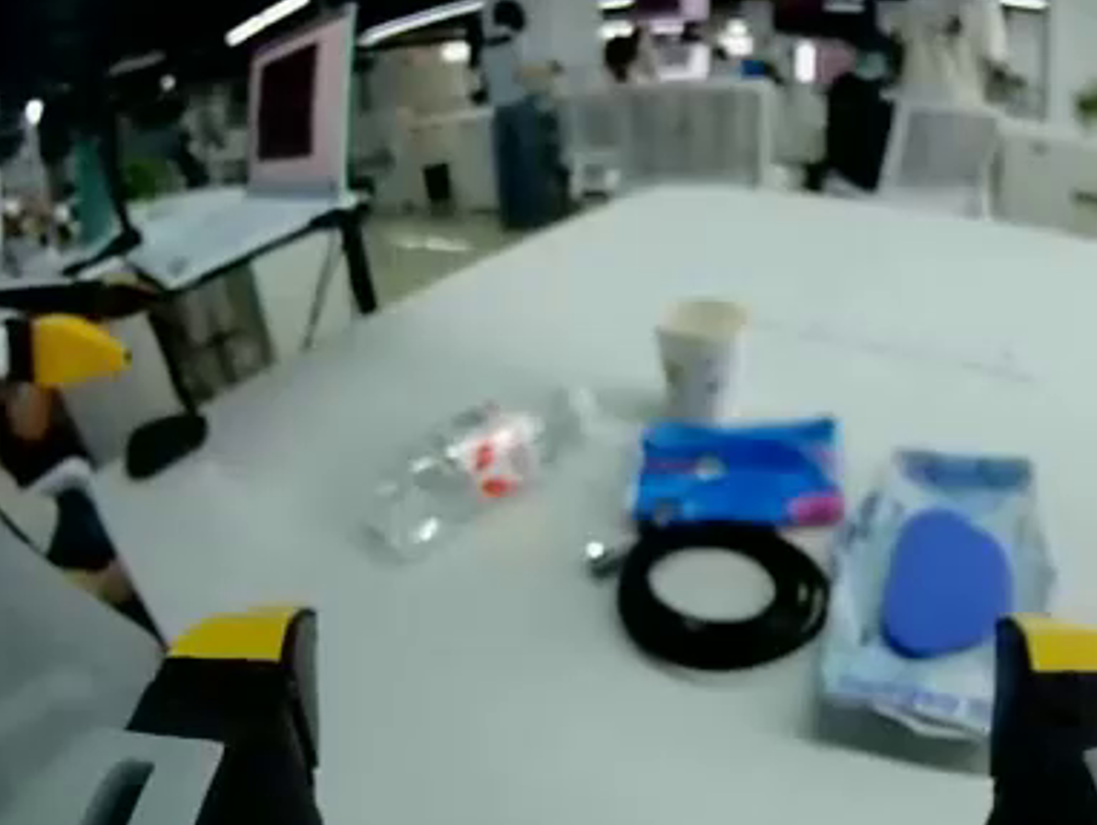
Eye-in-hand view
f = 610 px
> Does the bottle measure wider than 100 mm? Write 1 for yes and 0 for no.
0
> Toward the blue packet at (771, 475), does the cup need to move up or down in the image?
down
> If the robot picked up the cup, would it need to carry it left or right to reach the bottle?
left
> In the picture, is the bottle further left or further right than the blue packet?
left
